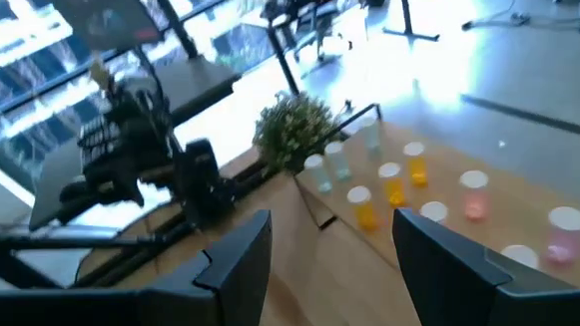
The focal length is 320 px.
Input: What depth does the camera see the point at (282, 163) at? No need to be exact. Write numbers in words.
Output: sixty-three centimetres
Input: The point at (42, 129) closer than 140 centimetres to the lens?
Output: nope
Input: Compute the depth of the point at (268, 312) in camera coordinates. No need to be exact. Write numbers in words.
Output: fifty-five centimetres
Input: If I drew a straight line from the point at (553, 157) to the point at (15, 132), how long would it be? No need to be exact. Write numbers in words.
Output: four hundred twenty-eight centimetres
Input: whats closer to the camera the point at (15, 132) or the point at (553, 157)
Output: the point at (553, 157)
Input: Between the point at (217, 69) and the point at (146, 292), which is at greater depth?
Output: the point at (217, 69)
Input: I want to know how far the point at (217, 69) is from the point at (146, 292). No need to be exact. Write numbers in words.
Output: one hundred twenty-seven centimetres
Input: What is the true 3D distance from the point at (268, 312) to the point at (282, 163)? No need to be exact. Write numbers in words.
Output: twenty-seven centimetres
